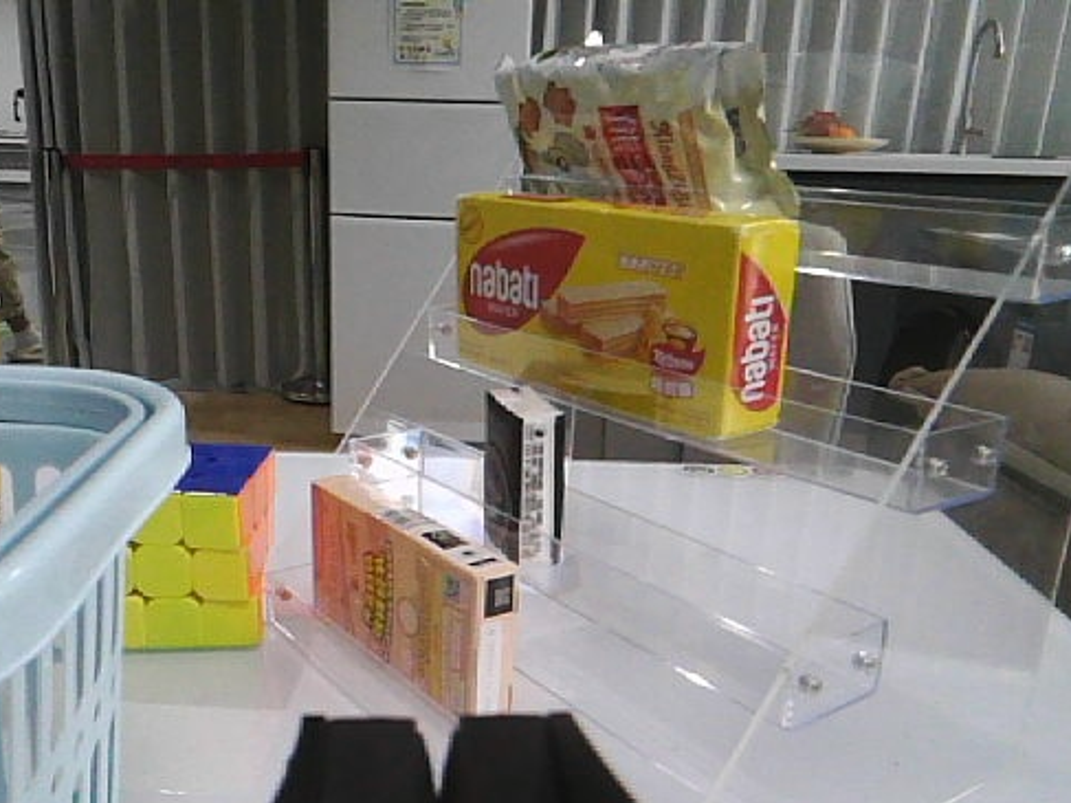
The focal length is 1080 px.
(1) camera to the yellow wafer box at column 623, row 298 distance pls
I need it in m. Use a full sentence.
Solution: The yellow wafer box at column 623, row 298 appears at a camera distance of 0.49 m.
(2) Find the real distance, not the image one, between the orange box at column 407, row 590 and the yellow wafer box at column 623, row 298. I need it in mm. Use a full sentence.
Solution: Between the orange box at column 407, row 590 and the yellow wafer box at column 623, row 298, the distance is 169 mm.
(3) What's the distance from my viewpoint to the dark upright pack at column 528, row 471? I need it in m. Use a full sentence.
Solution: The distance between the lens and the dark upright pack at column 528, row 471 is 0.49 m.
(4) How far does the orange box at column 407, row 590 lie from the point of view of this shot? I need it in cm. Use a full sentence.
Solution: The camera sees the orange box at column 407, row 590 at a depth of 52 cm.
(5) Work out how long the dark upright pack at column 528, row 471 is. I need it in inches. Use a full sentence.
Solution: From one end to the other, the dark upright pack at column 528, row 471 is roughly 3 in.
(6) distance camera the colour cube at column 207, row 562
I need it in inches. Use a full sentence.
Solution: The colour cube at column 207, row 562 sits 22 in from the camera.
